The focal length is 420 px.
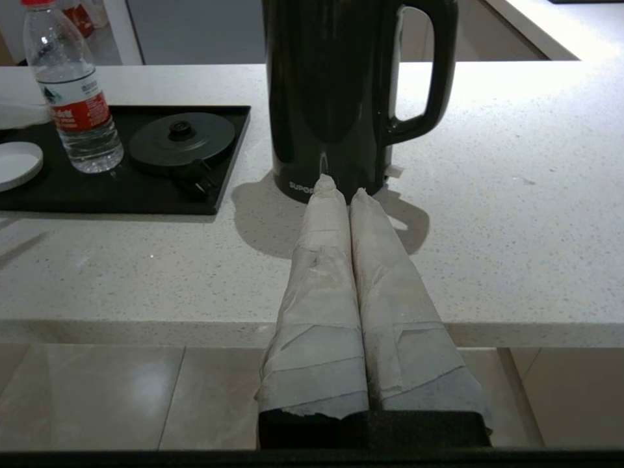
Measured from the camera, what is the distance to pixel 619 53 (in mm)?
797

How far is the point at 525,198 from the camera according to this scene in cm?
46.8

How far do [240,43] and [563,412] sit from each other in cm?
177.4

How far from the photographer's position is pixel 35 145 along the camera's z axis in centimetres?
54.0

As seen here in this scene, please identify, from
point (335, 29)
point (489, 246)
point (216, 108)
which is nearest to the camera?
point (335, 29)

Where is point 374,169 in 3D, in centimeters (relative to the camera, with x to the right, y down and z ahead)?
(6.7, -7.0, 45.0)

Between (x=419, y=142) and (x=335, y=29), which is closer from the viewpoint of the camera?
(x=335, y=29)

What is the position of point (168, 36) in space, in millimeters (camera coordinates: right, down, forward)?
(-623, -860, 1793)

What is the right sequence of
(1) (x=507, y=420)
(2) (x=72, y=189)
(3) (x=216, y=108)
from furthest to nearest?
1. (1) (x=507, y=420)
2. (3) (x=216, y=108)
3. (2) (x=72, y=189)

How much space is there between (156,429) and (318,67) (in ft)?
3.607

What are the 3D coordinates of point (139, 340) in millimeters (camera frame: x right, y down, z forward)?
(-153, 94, 366)

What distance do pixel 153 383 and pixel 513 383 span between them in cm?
101.4

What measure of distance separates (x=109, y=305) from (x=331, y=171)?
24.8 cm

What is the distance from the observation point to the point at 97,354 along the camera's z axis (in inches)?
50.26

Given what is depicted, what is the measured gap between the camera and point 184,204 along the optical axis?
45.8 cm

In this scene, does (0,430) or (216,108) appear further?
(0,430)

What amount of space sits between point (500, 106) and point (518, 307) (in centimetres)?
39.3

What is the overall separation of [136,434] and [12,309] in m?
0.903

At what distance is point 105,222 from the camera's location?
1.494ft

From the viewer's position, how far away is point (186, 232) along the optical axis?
439 millimetres

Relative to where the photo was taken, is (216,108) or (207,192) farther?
(216,108)

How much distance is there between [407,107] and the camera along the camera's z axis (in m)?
0.643

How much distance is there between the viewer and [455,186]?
0.487 m
